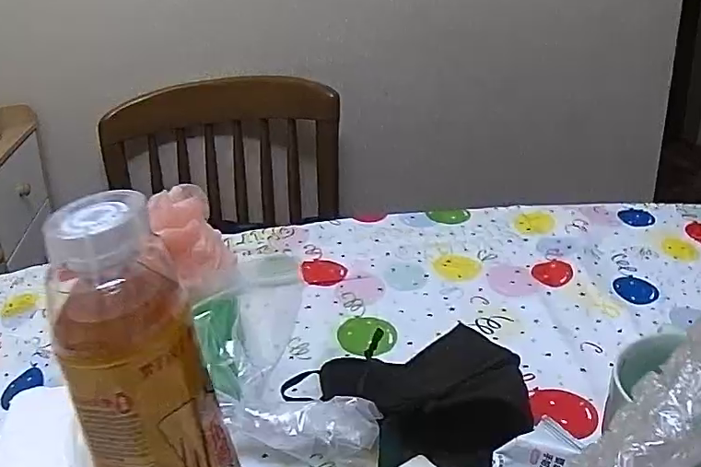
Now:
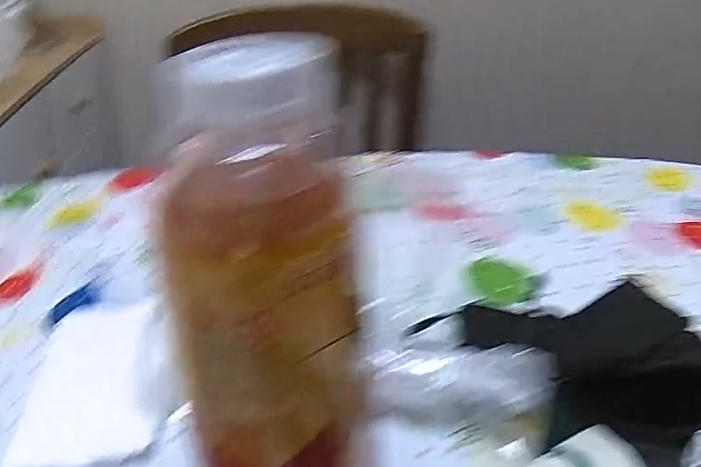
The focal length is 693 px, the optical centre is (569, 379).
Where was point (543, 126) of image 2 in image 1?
[457, 172]
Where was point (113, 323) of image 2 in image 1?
[53, 399]
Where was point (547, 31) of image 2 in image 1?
[452, 81]
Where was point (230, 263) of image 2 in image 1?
[99, 360]
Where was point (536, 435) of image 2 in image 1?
[374, 465]
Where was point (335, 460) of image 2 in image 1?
out of view
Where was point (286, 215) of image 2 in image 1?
[132, 324]
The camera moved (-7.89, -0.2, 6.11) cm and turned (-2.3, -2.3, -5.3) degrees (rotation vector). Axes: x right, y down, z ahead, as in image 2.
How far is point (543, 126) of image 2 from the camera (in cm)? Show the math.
In image 1: (457, 172)
Lens distortion: too large to triangulate
Estimated depth ≈ 125.3 cm
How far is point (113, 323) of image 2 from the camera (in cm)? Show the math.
In image 1: (53, 399)
Lens distortion: too large to triangulate
Estimated depth ≈ 33.6 cm
